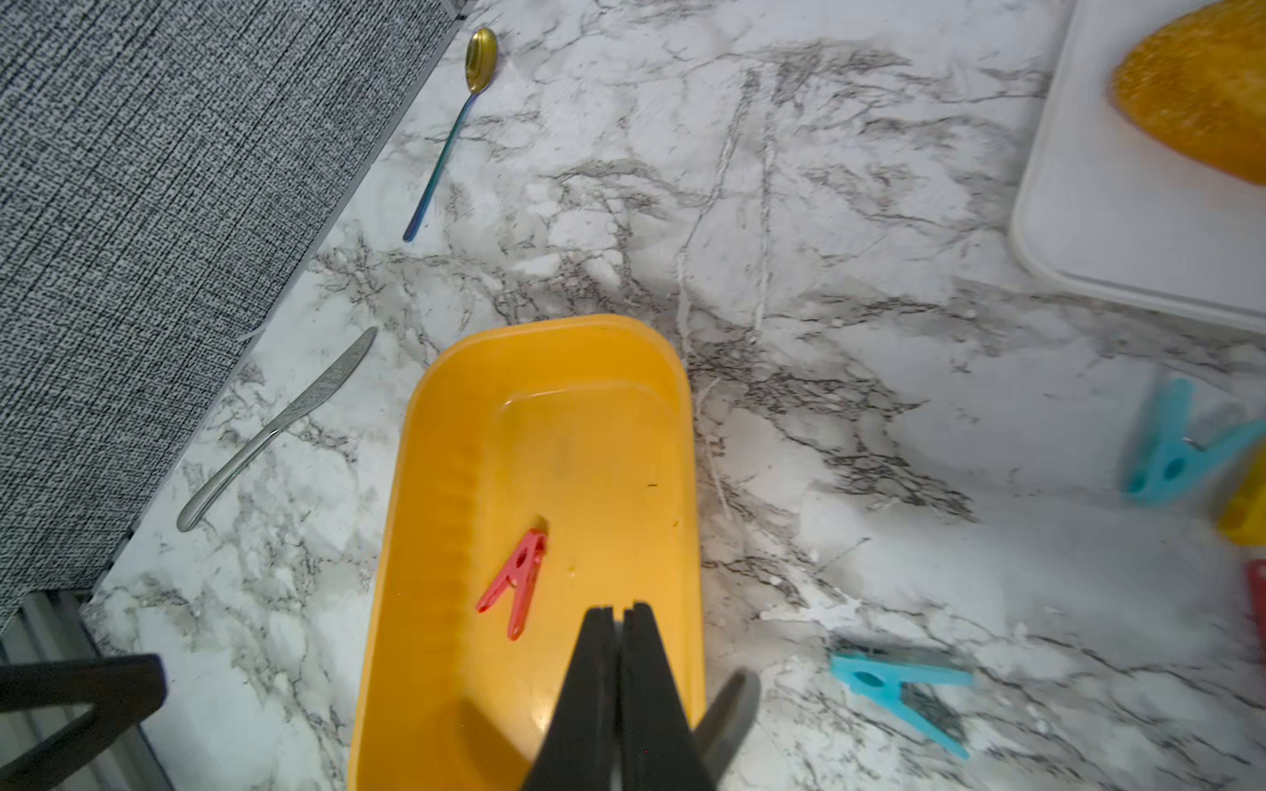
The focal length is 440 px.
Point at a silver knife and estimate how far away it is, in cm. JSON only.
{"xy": [336, 374], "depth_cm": 37.2}
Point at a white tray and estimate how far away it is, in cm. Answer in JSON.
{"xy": [1136, 226], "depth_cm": 22.9}
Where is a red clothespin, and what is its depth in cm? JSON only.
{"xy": [521, 569], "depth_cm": 25.8}
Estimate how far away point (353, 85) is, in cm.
49.9
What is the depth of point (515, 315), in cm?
33.6
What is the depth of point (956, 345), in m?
0.240
